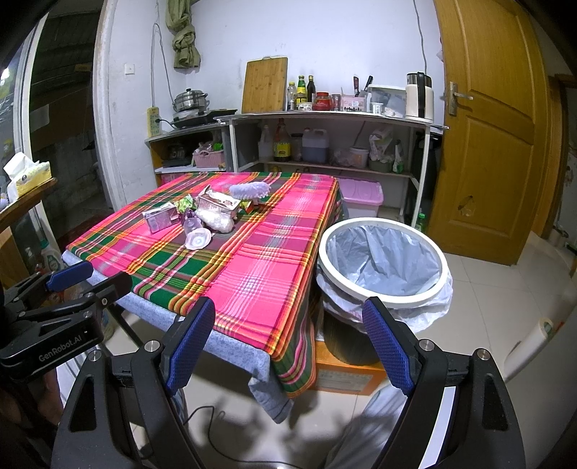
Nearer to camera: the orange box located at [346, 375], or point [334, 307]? Point [334, 307].
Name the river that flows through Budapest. The Danube
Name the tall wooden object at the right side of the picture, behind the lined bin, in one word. Door
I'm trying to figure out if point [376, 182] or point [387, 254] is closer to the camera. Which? Point [387, 254].
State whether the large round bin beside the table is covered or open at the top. Open at the top
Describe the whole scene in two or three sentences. A kitchen-like room has a long table covered with a red and green plaid cloth, with a few packages and other small items on it. Behind it, shelves along a white wall hold bottles, containers and a wooden board, and a large round bin stands beside the table. Black gripper fingers reach into view from the bottom corners.
